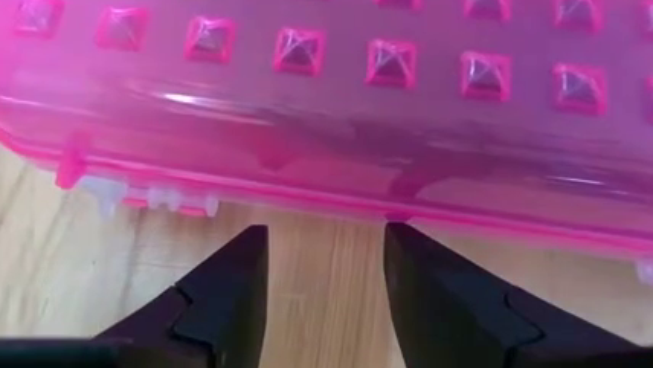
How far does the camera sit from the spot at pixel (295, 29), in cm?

Estimated at 9.1 cm.

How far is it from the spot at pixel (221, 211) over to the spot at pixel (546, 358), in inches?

Estimated: 4.2 in.

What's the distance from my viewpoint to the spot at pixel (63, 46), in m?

About 0.087 m.

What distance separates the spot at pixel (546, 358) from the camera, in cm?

The spot at pixel (546, 358) sits about 5.6 cm away.

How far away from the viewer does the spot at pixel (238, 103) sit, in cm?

The depth is 8.9 cm.

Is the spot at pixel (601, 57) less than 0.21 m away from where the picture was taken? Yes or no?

yes

